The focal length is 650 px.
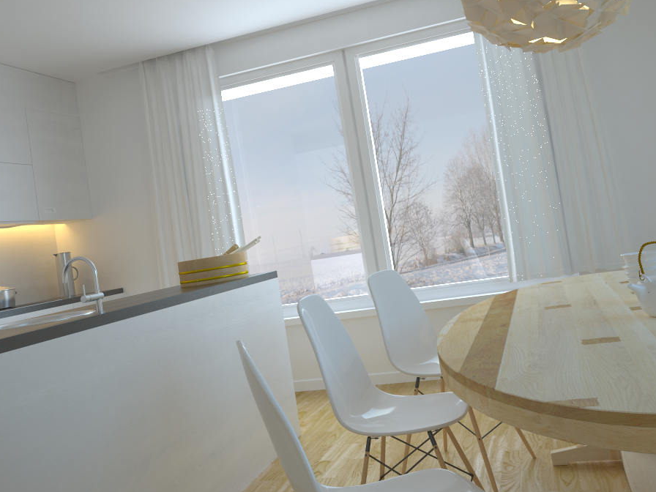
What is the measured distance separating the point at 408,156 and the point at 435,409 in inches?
106

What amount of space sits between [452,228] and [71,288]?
306 cm

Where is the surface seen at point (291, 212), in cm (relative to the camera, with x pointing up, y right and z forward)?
(26, -28, 496)

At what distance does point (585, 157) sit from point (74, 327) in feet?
10.8

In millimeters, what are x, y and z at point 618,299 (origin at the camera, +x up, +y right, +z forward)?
(-185, 1000, 2230)

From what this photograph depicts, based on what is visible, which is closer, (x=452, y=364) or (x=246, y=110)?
(x=452, y=364)

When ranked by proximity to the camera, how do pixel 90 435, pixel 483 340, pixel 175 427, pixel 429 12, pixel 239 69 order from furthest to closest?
1. pixel 239 69
2. pixel 429 12
3. pixel 175 427
4. pixel 90 435
5. pixel 483 340

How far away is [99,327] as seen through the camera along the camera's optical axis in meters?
2.29

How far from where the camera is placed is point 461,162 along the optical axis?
179 inches

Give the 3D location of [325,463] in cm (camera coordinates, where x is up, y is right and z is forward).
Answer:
(-106, -1, 328)

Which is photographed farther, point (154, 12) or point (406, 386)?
point (406, 386)

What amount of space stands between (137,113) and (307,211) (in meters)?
1.64

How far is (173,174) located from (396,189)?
175 cm

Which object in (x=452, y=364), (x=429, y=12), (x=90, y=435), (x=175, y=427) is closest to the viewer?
(x=452, y=364)

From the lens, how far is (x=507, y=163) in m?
4.31

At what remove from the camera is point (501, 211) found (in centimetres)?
436

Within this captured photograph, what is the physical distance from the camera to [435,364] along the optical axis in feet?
9.76

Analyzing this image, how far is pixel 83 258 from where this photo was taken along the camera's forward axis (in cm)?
240

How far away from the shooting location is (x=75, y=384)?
2.15m

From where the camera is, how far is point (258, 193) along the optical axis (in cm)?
504

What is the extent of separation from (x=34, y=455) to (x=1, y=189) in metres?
3.10

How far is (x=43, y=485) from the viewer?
198 centimetres

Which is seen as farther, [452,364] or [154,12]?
[154,12]
